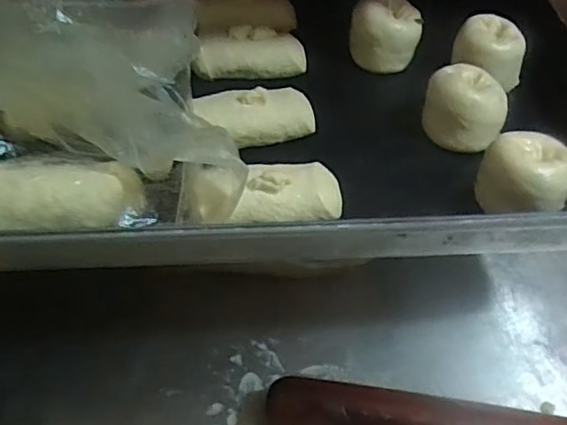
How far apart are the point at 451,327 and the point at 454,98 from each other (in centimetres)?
17.6

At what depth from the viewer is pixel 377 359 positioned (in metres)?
0.435

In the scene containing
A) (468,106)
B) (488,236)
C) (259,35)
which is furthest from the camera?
(259,35)

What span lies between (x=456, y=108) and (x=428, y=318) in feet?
0.540

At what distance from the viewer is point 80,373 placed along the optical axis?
16.09 inches

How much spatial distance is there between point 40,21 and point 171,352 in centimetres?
23.3

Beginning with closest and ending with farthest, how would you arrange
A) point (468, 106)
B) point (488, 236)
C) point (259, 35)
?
1. point (488, 236)
2. point (468, 106)
3. point (259, 35)

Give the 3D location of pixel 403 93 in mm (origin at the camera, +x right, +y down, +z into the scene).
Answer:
(98, -97, 483)

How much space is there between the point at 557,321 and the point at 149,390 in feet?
1.030

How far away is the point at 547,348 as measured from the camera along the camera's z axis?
0.442 metres

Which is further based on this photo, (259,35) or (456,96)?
(259,35)

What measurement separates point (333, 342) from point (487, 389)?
0.378 feet

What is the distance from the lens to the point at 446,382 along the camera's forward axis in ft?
1.382

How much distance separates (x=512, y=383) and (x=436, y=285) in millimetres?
100

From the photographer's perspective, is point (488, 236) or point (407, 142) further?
point (407, 142)

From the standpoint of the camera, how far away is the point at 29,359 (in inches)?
15.64

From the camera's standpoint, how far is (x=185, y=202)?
363 millimetres

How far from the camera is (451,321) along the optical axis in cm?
46.2

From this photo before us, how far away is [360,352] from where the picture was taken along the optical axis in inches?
17.26

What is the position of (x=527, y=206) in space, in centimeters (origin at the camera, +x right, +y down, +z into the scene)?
(15.3, -0.4, 36.4)

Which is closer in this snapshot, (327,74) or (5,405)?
(5,405)

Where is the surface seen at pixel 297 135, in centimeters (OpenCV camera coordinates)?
(1.0, -5.7, 43.5)

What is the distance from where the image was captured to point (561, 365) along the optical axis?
1.411 feet
